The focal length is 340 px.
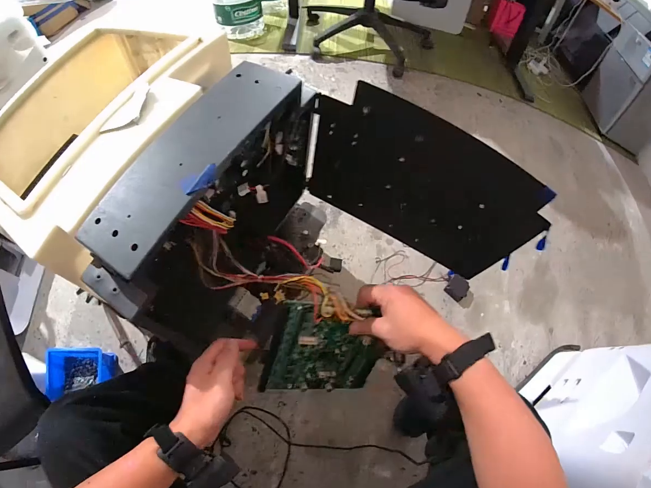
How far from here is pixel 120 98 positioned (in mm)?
321

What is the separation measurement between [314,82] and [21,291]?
1318 millimetres

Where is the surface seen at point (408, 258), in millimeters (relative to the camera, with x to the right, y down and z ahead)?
(232, 36, 935)

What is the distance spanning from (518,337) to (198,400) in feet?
2.94

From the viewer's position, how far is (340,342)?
0.42 m

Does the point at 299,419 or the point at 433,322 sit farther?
the point at 299,419

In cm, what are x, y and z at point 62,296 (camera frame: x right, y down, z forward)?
(-76.9, 13.3, 77.5)

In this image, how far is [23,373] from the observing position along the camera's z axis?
0.33 m

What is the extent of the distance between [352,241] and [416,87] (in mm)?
801

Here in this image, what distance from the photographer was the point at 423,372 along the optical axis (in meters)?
0.33

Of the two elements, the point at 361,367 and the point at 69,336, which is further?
the point at 69,336

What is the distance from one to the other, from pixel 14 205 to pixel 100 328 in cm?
64.1

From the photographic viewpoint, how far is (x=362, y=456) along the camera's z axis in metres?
0.69

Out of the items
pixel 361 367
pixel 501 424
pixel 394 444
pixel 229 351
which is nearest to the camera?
pixel 501 424

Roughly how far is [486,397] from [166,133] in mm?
401

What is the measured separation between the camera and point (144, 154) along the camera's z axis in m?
0.28

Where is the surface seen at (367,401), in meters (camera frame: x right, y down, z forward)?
(0.109, 0.369, 0.744)

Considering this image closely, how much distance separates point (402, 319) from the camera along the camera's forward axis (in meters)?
0.36

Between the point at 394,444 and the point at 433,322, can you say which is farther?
the point at 394,444

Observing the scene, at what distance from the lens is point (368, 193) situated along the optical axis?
1.736 ft

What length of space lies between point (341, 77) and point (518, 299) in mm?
1032

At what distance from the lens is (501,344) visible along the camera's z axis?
0.84m

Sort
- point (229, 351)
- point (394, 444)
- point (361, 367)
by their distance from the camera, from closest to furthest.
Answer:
1. point (229, 351)
2. point (361, 367)
3. point (394, 444)
